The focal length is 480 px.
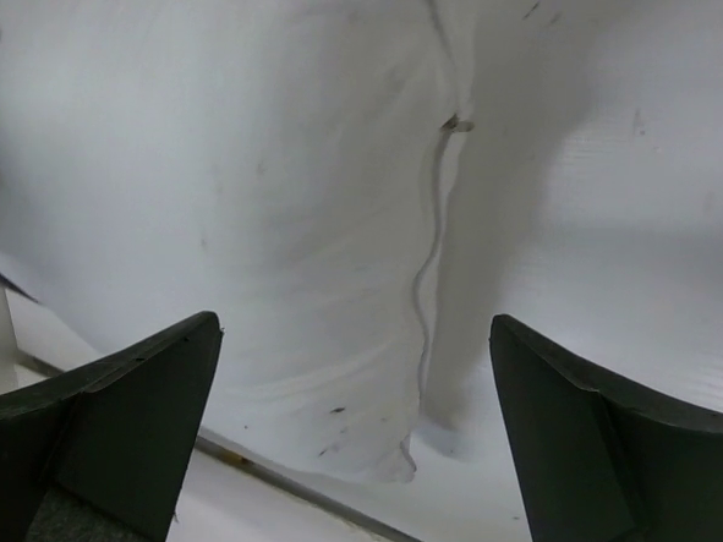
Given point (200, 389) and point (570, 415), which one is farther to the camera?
point (200, 389)

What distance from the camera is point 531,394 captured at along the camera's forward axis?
0.361 ft

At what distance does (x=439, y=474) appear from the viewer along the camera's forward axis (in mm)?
382

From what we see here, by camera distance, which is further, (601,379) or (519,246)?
(519,246)

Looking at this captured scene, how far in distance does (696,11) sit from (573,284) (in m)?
0.15

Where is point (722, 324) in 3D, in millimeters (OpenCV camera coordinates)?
(193, 29, 252)

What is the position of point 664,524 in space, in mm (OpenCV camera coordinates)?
(40, 34, 63)

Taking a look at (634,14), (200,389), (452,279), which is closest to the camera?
(200,389)

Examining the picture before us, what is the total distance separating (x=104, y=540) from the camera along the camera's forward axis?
0.293 ft

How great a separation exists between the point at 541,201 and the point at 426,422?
0.19m

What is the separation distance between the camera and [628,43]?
0.24m

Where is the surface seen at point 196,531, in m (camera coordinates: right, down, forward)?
(-0.206, 0.324, 0.605)

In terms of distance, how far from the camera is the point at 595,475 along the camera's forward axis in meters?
0.08

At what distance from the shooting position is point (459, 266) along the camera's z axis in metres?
0.32

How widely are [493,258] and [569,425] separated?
22.9 centimetres

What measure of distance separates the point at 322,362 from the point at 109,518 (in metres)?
0.16

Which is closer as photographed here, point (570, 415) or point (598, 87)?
point (570, 415)

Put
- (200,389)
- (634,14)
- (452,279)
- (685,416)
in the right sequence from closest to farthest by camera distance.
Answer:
1. (685,416)
2. (200,389)
3. (634,14)
4. (452,279)

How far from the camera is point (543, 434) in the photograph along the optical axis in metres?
0.10

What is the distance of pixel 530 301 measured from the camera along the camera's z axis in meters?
0.30

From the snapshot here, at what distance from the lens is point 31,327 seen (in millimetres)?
739

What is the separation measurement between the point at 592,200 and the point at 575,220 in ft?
0.05

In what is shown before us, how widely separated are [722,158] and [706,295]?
2.84 inches
